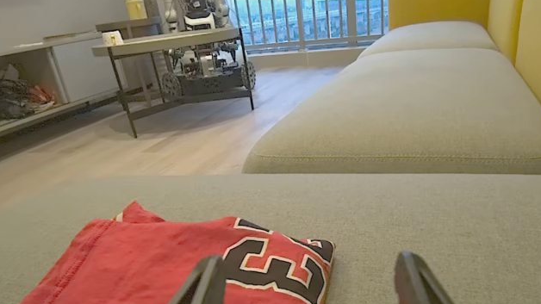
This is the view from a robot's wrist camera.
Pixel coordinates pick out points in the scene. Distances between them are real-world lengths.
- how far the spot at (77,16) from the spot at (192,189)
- 3.06 meters
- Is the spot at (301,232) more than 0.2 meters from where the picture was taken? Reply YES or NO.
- YES
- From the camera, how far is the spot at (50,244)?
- 0.44 meters
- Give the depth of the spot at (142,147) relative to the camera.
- 2.16 meters
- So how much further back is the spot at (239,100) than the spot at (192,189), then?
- 2.47 meters
